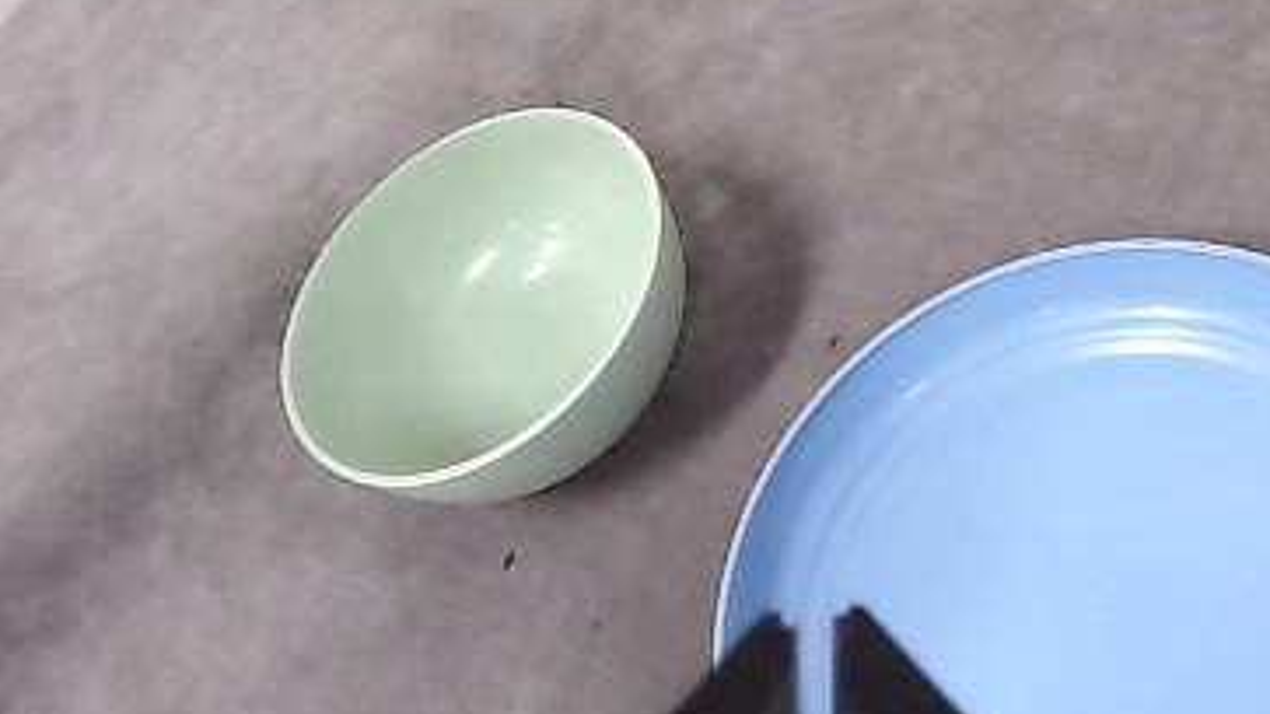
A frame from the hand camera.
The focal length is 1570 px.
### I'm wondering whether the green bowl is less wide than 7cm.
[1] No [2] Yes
[1]

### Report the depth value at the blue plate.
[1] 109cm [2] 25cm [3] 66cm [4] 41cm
[4]

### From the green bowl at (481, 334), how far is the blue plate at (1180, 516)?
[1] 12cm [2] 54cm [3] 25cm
[3]

